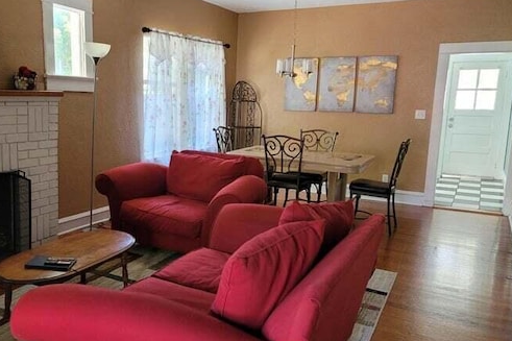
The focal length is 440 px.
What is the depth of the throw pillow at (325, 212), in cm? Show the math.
Edge pixels: (278, 223), (354, 223)
Physical size ≈ 32.7 cm
Size in the image = 354 - 278 = 76 px
Depth = focal length × physical size / size in the image = 440 × 32.7 / 76 = 189.3 cm
